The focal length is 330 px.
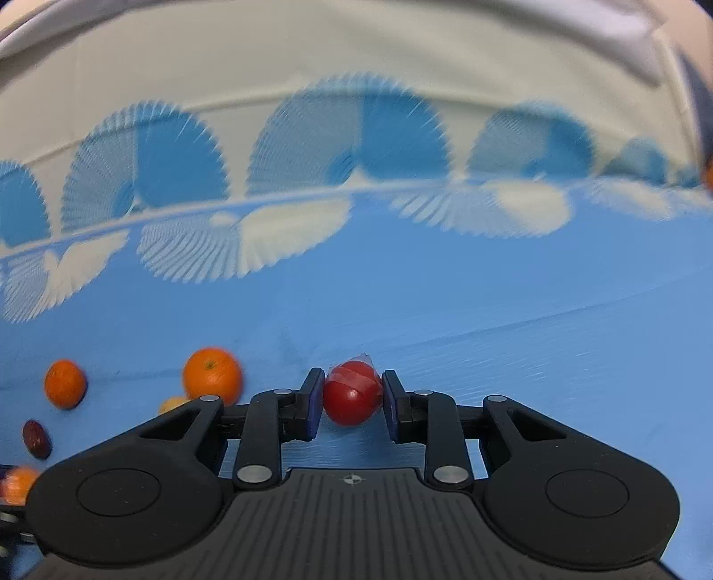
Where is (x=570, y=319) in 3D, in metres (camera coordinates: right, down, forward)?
(0.153, 0.014, 0.200)

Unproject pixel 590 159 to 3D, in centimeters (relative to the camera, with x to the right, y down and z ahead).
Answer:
(41.1, -24.3, 43.4)

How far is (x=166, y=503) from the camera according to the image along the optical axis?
44 millimetres

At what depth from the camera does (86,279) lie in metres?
0.303

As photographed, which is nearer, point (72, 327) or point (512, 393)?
point (512, 393)

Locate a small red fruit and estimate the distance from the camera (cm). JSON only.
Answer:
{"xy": [350, 408], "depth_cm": 12.3}

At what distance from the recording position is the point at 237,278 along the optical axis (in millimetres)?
275

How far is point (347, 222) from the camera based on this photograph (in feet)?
1.116

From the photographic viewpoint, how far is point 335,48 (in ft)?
1.092

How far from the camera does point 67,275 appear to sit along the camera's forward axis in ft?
1.029

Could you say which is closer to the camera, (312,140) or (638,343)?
(638,343)

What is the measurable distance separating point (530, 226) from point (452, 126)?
18.6 centimetres

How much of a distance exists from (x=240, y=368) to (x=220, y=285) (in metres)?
0.116

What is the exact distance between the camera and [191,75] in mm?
316

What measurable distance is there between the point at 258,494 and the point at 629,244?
40.7 centimetres

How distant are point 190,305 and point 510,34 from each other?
1.814 ft

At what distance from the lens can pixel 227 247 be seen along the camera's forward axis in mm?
321

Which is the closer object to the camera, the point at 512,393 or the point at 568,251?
the point at 512,393

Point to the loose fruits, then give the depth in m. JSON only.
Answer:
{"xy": [212, 374], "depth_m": 0.164}
